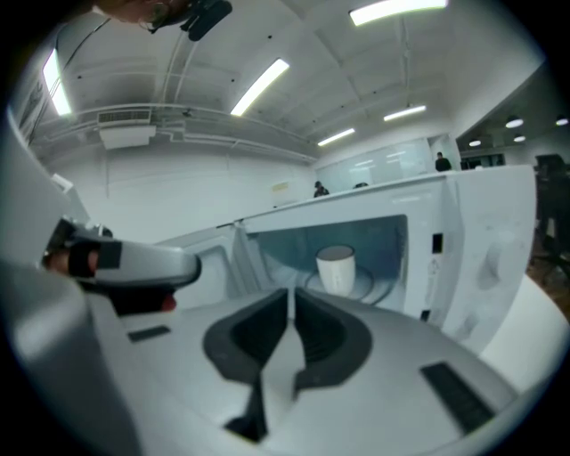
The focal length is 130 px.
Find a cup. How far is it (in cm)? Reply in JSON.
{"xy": [336, 267], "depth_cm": 22.0}
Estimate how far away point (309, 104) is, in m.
3.03
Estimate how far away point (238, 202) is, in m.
3.10
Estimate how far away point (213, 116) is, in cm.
229.7
